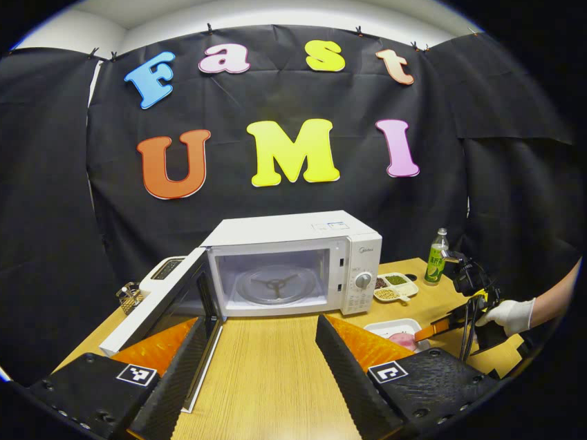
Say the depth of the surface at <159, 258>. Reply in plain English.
Depth: 79.3cm.

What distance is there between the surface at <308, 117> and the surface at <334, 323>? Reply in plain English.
Around 90.0cm, point to point.

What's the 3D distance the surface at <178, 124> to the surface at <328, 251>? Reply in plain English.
About 80.5cm.

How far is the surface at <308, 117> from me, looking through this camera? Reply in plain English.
It's roughly 83.4cm from the lens.

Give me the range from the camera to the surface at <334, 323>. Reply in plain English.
The surface at <334, 323> sits about 13.4cm away.

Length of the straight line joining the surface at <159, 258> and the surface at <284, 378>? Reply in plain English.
~74.4cm

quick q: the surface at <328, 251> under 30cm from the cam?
No

